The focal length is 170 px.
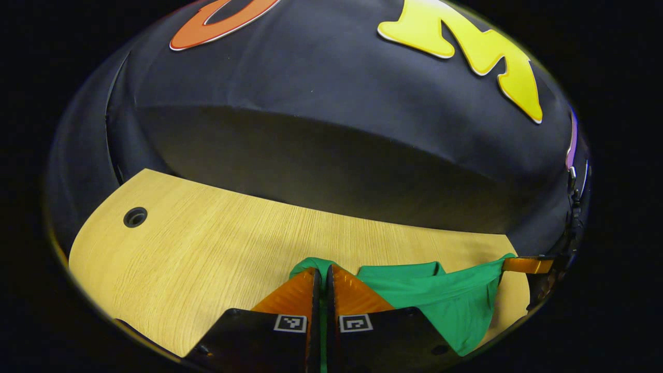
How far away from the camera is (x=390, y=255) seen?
22.9 centimetres

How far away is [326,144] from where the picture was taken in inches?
7.62

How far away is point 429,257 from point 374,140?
244 mm

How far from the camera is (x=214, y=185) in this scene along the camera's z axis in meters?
0.25

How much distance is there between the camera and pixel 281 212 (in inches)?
9.90

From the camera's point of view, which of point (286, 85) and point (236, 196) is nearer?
point (286, 85)

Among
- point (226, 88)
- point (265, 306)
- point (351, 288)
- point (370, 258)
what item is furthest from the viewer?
point (370, 258)

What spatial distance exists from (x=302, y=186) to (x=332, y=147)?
0.271ft

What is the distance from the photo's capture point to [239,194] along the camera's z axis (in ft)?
0.84

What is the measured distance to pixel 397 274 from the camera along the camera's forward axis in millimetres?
186

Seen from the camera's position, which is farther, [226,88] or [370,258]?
[370,258]

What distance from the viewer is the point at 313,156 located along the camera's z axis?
0.20 metres

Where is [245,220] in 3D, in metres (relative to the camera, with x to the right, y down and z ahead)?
(-0.127, 0.054, 0.220)

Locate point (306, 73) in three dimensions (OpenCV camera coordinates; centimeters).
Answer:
(-2.6, -14.1, 13.7)

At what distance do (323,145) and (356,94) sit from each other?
3.14 inches

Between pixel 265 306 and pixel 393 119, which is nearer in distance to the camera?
pixel 265 306

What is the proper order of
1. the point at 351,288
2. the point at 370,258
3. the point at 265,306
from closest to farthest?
the point at 265,306 < the point at 351,288 < the point at 370,258

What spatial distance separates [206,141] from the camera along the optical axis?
19.0cm

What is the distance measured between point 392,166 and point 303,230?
0.16 metres

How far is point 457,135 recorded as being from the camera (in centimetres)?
16.4

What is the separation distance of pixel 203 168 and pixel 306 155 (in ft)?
0.63

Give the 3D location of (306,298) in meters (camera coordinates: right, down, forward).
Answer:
(-0.015, 0.076, 0.079)

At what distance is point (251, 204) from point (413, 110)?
275 millimetres
